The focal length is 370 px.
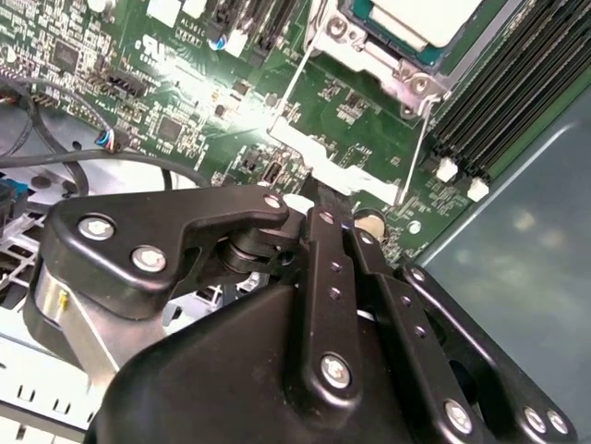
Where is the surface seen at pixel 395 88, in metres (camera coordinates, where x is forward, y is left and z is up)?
(0.171, -0.048, 0.062)

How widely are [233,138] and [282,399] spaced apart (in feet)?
0.51

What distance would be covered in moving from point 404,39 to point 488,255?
123 mm

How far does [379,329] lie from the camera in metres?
0.09

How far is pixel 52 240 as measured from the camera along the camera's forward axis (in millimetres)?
66

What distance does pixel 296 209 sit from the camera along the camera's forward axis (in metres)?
0.13

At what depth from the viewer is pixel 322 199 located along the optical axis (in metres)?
0.14

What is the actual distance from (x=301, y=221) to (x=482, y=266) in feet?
0.44

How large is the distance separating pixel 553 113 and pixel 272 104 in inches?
5.37

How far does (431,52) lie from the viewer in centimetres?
16.0

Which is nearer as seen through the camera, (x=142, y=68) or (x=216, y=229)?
(x=216, y=229)

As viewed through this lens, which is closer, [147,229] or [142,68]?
[147,229]

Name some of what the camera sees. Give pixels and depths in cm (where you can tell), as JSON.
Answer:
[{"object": "cpu", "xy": [419, 19], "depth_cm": 15.2}, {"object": "thin wire lever", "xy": [414, 158]}]

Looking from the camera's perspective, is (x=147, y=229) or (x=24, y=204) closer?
(x=147, y=229)

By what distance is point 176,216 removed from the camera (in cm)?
8.6

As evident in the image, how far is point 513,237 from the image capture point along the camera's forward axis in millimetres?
191

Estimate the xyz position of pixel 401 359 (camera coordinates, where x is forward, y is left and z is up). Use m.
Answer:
(0.077, -0.023, -0.029)

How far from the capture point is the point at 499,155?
7.33 inches
